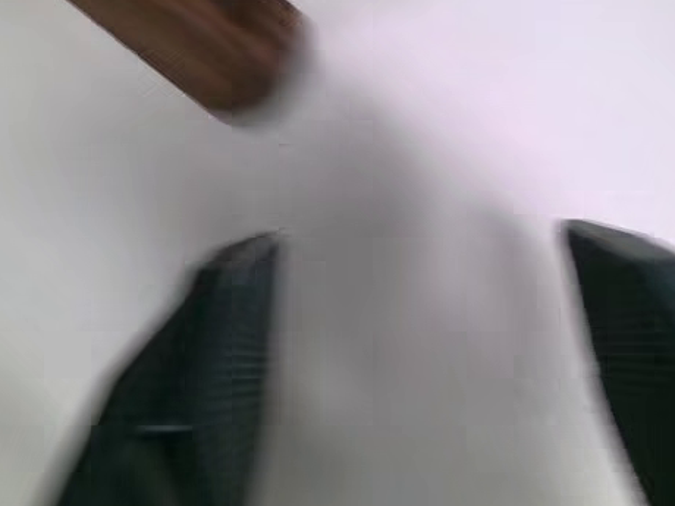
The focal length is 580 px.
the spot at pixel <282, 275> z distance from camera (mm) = 109
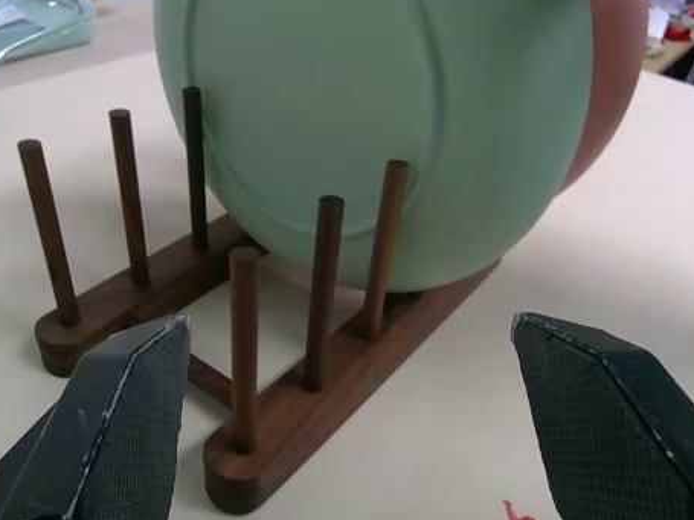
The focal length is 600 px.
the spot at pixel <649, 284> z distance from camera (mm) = 324
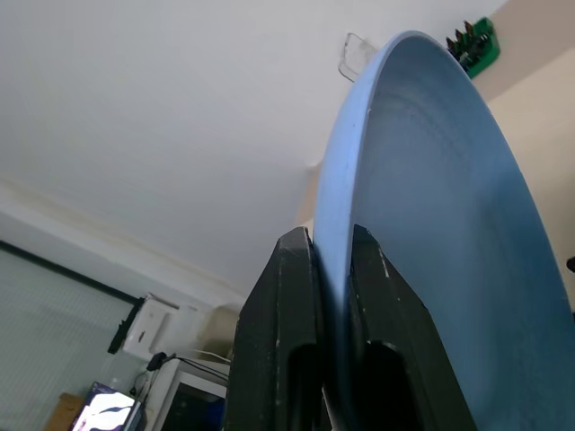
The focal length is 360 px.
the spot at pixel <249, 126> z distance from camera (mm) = 825
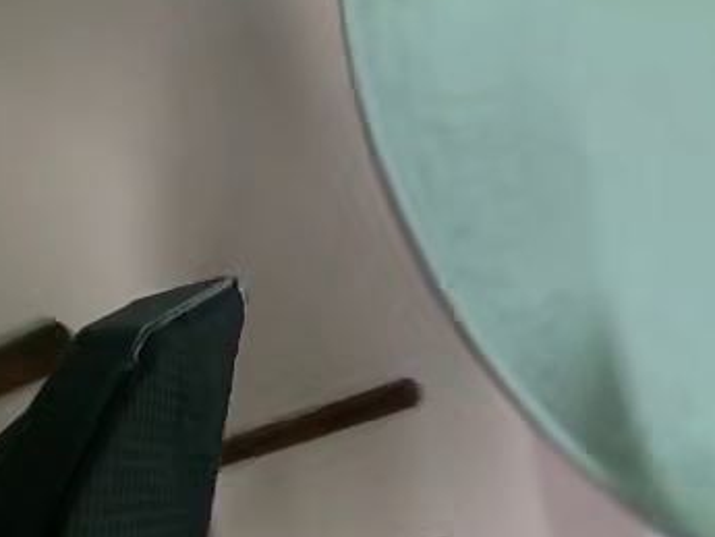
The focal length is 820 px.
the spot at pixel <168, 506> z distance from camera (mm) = 79
